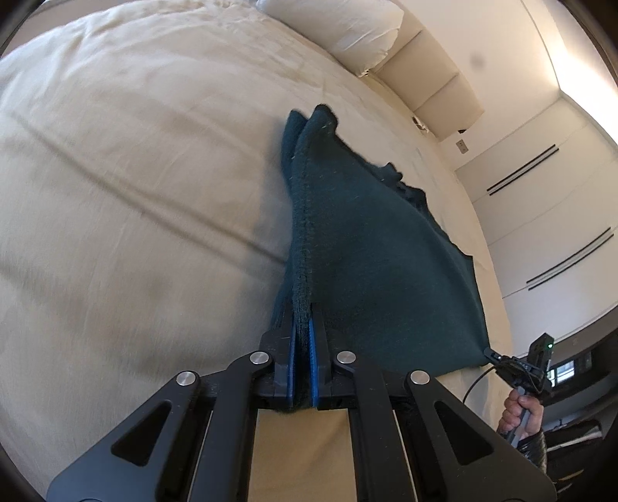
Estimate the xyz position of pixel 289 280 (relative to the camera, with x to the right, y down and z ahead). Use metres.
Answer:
(-0.007, 0.017, 0.132)

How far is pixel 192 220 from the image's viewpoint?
120 millimetres

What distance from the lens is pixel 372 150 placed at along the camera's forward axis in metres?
0.38

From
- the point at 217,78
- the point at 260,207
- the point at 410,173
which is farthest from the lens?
the point at 410,173

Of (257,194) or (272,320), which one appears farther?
(257,194)

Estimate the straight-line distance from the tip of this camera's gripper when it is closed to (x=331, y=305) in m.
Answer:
0.03

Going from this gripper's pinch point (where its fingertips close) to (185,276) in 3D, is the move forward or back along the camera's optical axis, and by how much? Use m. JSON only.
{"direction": "back", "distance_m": 0.025}

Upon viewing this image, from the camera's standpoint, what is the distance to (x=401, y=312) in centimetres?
19.5

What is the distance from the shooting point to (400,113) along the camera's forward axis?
0.99 meters

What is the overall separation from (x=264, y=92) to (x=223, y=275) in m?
0.23

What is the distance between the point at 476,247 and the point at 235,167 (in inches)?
36.30

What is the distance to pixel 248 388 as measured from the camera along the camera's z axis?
6.1 centimetres

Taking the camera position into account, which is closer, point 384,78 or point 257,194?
point 257,194

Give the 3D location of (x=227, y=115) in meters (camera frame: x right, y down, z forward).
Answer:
(-0.065, -0.117, 0.177)

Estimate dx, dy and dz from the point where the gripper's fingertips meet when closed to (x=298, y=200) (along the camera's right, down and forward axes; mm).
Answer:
(-2, -70, 34)

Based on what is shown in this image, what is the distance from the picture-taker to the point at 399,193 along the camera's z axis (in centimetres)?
33.2

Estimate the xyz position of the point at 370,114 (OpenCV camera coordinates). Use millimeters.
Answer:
(183, -359, 539)

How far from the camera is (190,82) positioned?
16.6 cm

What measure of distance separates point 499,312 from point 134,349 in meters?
1.09

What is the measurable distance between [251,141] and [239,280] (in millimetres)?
121

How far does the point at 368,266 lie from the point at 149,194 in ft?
0.54

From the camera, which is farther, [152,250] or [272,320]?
[272,320]

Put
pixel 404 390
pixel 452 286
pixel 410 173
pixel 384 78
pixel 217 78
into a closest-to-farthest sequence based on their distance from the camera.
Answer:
pixel 404 390, pixel 217 78, pixel 452 286, pixel 410 173, pixel 384 78

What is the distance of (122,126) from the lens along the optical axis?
0.11 meters

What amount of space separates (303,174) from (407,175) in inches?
14.49

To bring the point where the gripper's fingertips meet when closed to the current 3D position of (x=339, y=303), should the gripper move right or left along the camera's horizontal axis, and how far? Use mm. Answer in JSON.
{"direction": "right", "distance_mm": 25}

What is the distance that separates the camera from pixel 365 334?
159 millimetres
